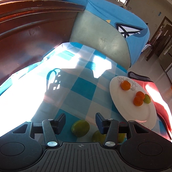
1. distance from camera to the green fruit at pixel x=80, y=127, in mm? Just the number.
157
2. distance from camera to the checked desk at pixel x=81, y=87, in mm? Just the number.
251
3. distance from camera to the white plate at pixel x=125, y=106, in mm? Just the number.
257
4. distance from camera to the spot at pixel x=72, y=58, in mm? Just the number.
332
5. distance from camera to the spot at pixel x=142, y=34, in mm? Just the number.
308
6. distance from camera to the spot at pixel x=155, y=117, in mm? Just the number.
263
